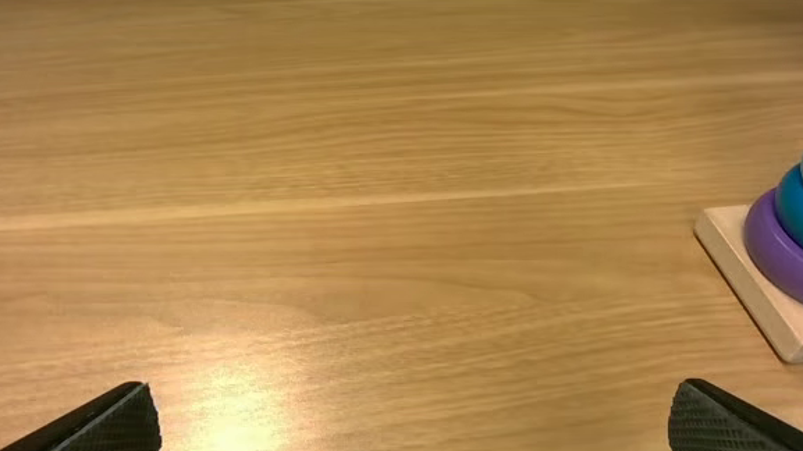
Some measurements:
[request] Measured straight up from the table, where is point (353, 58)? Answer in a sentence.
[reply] Its height is 0.0cm.
